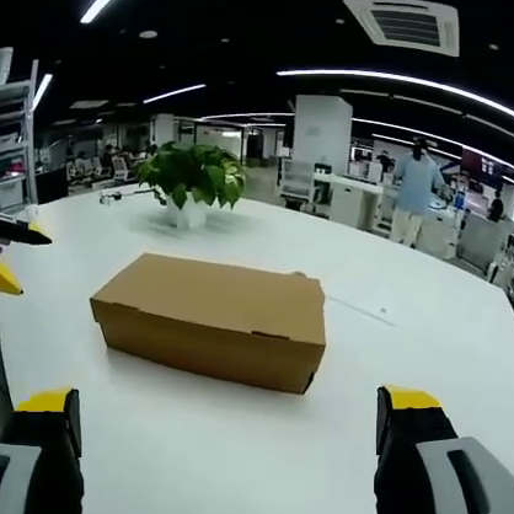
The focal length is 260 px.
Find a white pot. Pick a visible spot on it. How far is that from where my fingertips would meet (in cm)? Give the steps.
Where the fingertips would meet: pixel (249, 383), depth ≈ 12.8 cm
White pot: pixel (189, 218), depth ≈ 84.3 cm
Ahead = object depth − fingertip depth = 84.3 − 12.8 = 71.5 cm
Right of the fingertips ≈ -13.6 cm
Down from the fingertips ≈ -25.5 cm
Total distance = √(ahead² + right² + down²) = √(71.5² + (-13.6)² + (-25.5)²) = 77.1 cm
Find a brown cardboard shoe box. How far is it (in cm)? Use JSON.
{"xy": [239, 325], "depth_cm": 27.7}
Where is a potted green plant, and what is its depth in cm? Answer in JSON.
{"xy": [194, 177], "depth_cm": 73.9}
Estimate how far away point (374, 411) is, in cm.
26.3
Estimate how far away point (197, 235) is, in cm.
80.0
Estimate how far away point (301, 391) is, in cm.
29.6
